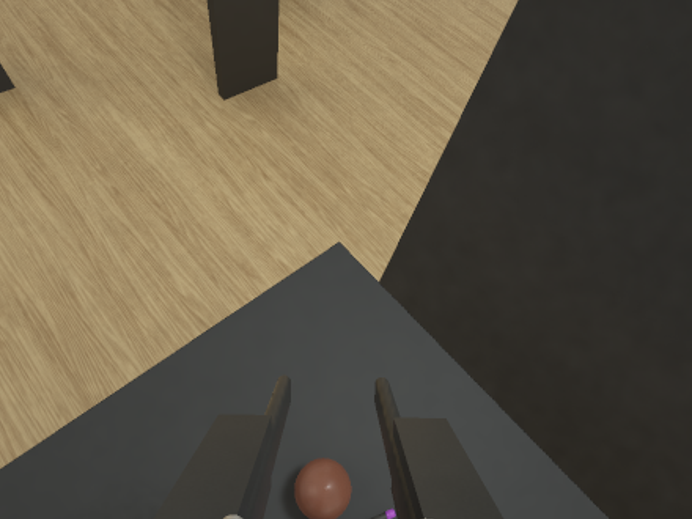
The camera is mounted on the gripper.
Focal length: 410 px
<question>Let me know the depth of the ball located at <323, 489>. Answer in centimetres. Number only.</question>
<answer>35.5</answer>
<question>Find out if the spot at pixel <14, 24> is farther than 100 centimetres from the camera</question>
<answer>yep</answer>
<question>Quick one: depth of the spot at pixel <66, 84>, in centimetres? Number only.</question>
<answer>190.1</answer>
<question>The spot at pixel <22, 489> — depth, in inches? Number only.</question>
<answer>14.2</answer>
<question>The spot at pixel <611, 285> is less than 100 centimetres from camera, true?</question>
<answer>yep</answer>
